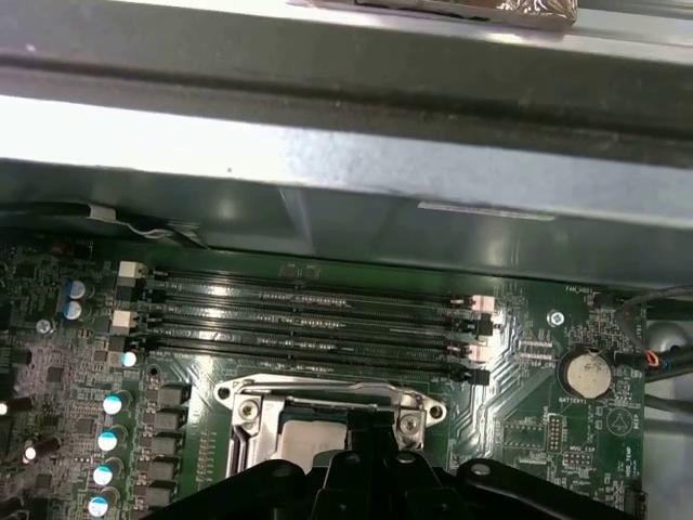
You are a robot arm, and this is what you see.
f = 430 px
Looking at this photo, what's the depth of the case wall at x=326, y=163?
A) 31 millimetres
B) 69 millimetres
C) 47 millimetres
C)
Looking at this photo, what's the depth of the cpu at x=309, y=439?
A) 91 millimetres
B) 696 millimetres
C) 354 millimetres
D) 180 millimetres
D)
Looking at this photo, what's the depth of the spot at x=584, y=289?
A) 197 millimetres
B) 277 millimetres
A)
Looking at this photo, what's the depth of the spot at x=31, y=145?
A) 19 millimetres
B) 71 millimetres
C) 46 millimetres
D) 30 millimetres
C)
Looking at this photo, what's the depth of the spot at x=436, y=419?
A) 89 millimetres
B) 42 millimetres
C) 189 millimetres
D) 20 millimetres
C)
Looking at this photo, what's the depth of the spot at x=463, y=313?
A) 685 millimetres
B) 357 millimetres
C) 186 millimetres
C)
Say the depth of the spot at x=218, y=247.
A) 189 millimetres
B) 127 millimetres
A)
